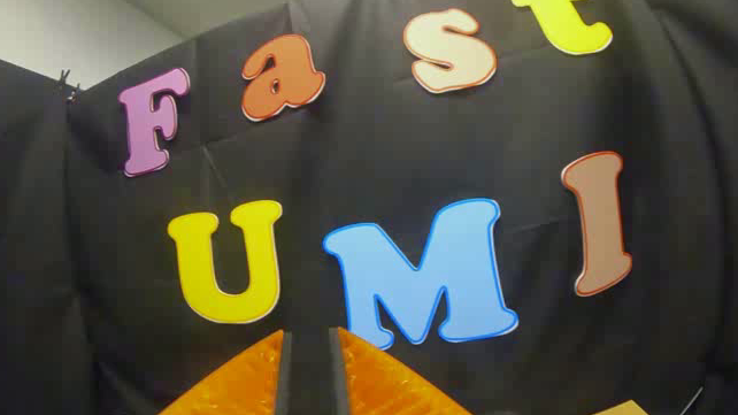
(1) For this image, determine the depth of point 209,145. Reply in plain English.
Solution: The picture puts point 209,145 at a depth of 33.7 inches.
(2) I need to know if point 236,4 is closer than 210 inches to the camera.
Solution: Yes
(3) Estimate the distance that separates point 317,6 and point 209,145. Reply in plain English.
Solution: The distance of point 317,6 from point 209,145 is about 19.4 inches.
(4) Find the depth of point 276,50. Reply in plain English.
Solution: Point 276,50 appears at a camera distance of 32.8 inches.
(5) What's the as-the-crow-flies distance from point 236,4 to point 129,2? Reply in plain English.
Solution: In the real scene, point 236,4 and point 129,2 are separated by 32.2 inches, point to point.
